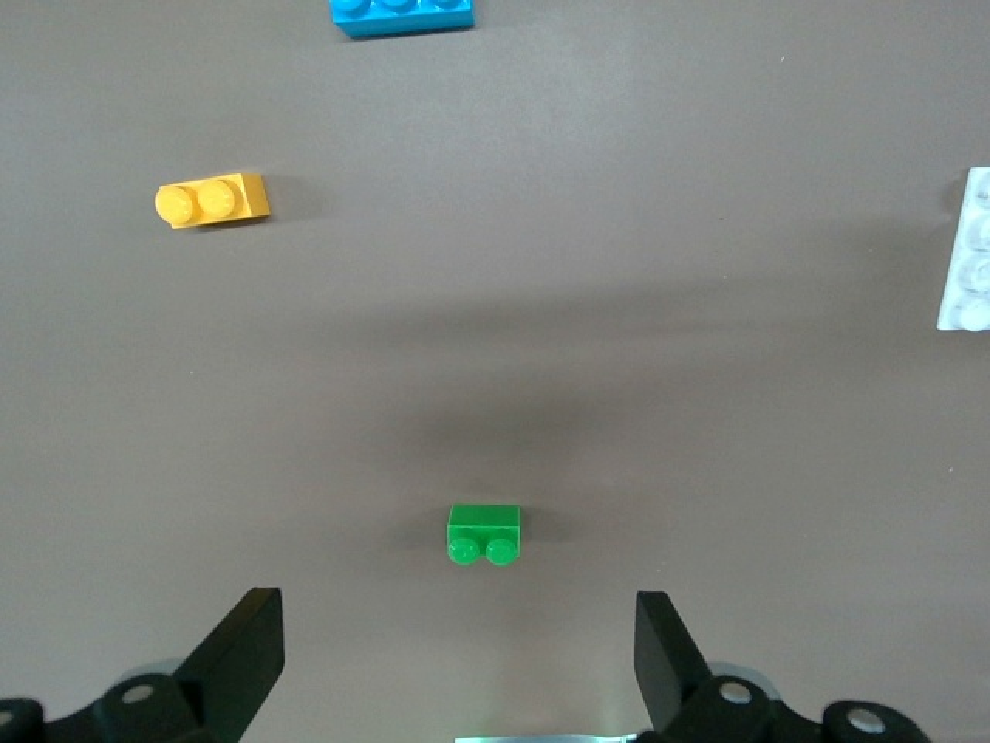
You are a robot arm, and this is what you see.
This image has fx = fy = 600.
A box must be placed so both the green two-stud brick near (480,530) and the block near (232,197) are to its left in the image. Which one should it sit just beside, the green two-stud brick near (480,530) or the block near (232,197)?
The green two-stud brick.

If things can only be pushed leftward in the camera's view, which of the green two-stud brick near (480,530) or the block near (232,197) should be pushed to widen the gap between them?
The block.

